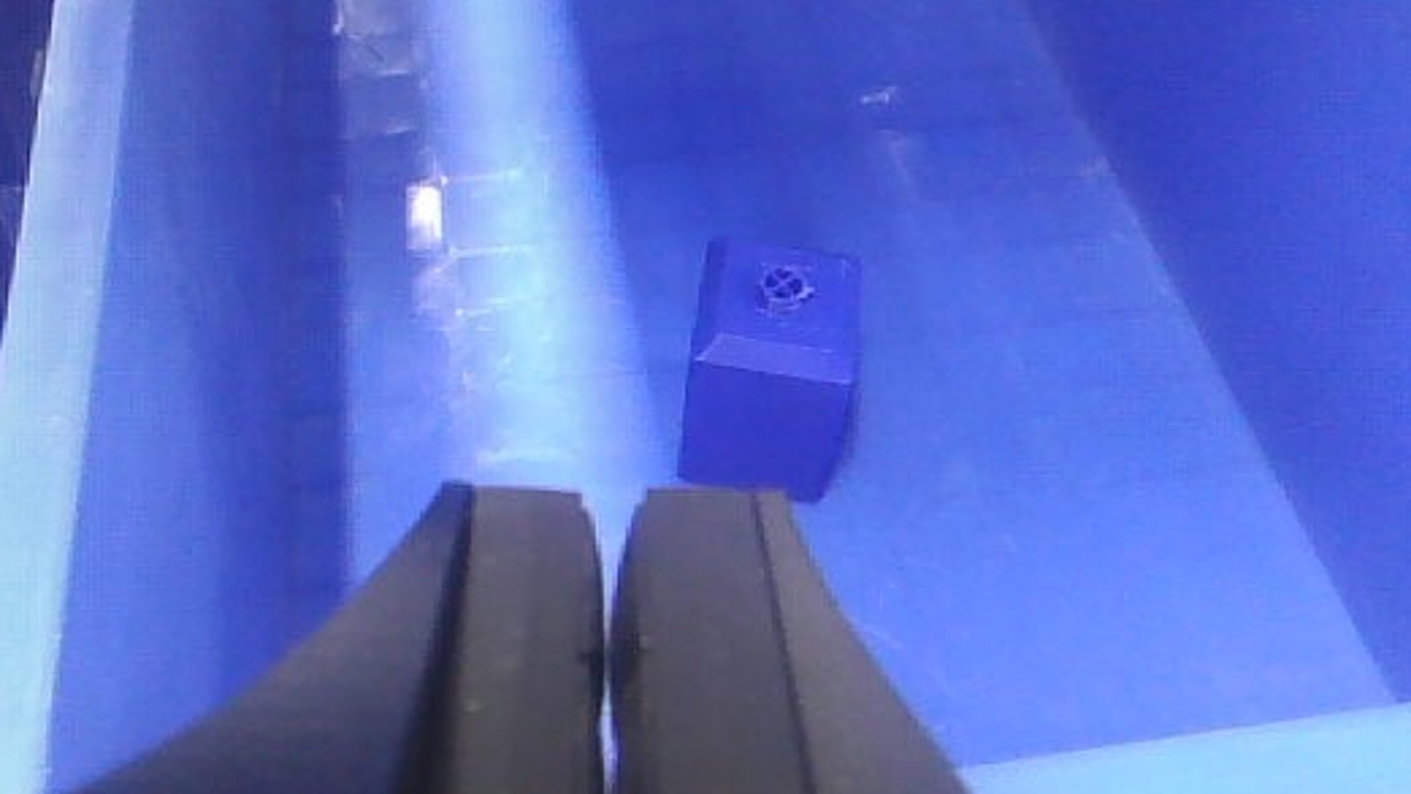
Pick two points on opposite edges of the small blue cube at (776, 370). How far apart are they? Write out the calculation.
Physical size ≈ 4.5 cm
Opposite edges: (688, 360), (858, 381)
Size in the image = √((858 - 688)² + (381 - 360)²) = 171 px
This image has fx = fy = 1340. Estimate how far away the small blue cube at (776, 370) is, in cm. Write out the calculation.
Depth = focal length · physical size / size in the image = 1340 · 4.5 / 171 = 35.3 cm
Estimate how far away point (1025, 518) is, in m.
0.405
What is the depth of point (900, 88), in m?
0.524
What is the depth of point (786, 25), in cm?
54.9
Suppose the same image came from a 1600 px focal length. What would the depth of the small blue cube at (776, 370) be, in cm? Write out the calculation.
Depth = focal length · physical size / size in the image = 1600 · 4.5 / 171 = 42.1 cm
